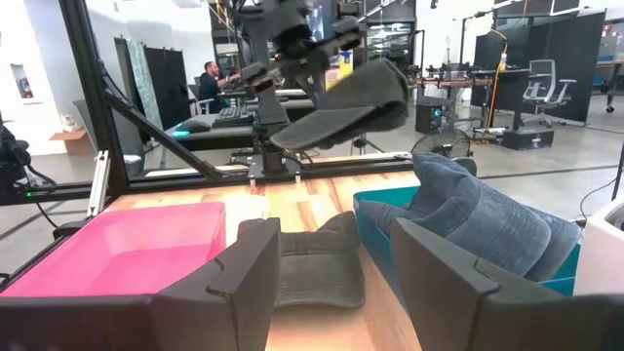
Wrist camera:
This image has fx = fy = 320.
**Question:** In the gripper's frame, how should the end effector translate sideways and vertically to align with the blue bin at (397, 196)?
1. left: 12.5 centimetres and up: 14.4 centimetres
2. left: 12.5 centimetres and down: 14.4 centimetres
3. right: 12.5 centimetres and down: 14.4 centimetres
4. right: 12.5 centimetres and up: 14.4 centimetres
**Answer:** 3. right: 12.5 centimetres and down: 14.4 centimetres

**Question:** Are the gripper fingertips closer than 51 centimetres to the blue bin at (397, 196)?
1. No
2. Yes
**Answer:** 2. Yes

